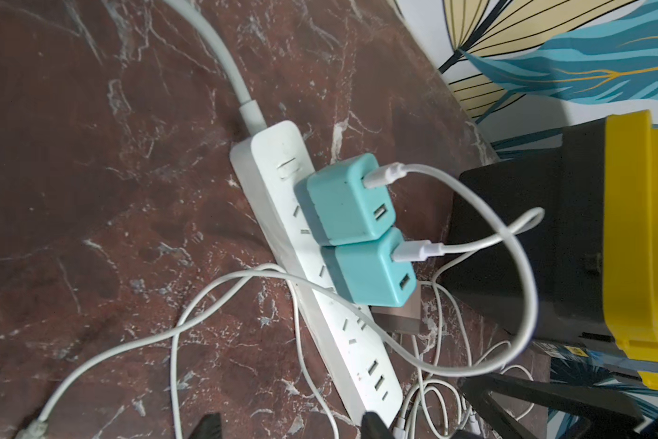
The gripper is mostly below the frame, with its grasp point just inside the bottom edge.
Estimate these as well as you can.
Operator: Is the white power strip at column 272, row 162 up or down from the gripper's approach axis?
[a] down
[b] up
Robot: [b]
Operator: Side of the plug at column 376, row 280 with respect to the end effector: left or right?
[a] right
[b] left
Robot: [a]
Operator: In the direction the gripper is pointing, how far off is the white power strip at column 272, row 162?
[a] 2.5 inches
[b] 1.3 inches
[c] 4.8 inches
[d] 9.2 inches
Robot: [c]
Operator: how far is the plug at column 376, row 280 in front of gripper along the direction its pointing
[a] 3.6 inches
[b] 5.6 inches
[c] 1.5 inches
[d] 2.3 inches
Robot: [a]
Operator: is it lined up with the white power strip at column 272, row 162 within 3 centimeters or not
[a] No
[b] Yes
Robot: [a]
